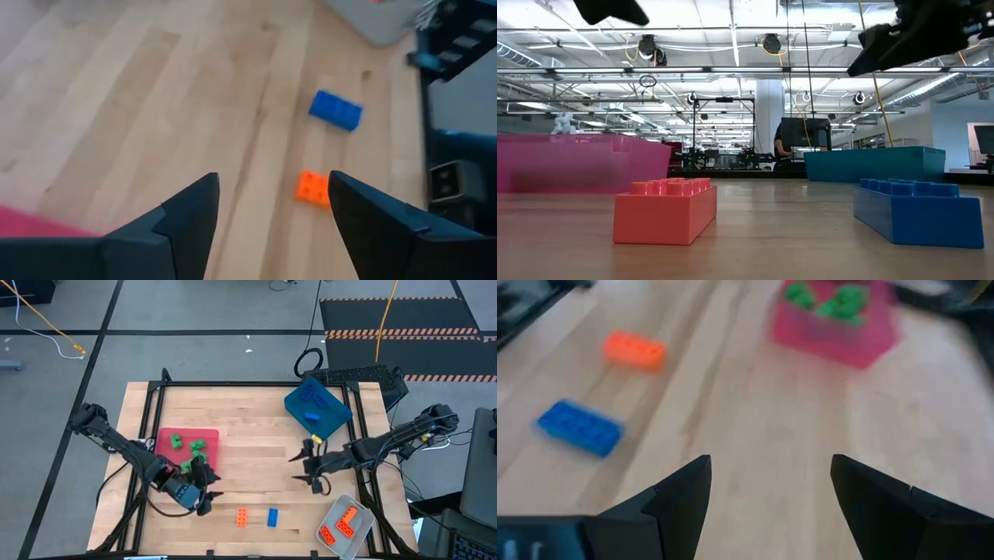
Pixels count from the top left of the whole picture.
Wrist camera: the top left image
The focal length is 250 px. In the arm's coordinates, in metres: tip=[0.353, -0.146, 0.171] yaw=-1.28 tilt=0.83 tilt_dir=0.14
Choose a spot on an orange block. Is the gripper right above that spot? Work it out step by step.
Orange block: pixel (314, 189)
Spot straight below the gripper: (233, 235)
Error right in the picture ~ 0.086 m
Error up in the picture ~ 0.047 m
Picture right, in the arm's axes = (cos(yaw), sin(yaw)) = (cos(-1.28), sin(-1.28)) = (0.287, -0.958)
Picture up, in the arm's axes = (-sin(yaw), cos(yaw)) = (0.958, 0.287)
Move = error right * picture right + error up * picture up = 0.086 * (0.287, -0.958) + 0.047 * (0.958, 0.287) = (0.070, -0.069) m
Goal = tip + move = (0.353, -0.146) + (0.070, -0.069) = (0.423, -0.215) m
Length of the move = sqrt(0.070**2 + (-0.069)**2) = 0.098 m
Lined up (within 0.02 m)? 0.098 >= 0.02, so no
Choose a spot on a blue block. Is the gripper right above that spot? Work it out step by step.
Blue block: pixel (336, 109)
Spot straight below the gripper: (233, 235)
Error right in the picture ~ 0.126 m
Error up in the picture ~ 0.153 m
Picture right, in the arm's axes = (cos(yaw), sin(yaw)) = (cos(-1.28), sin(-1.28)) = (0.287, -0.958)
Picture up, in the arm's axes = (-sin(yaw), cos(yaw)) = (0.958, 0.287)
Move = error right * picture right + error up * picture up = 0.126 * (0.287, -0.958) + 0.153 * (0.958, 0.287) = (0.183, -0.077) m
Goal = tip + move = (0.353, -0.146) + (0.183, -0.077) = (0.536, -0.223) m
Length of the move = sqrt(0.183**2 + (-0.077)**2) = 0.199 m
Lined up (within 0.02 m)? 0.199 >= 0.02, so no
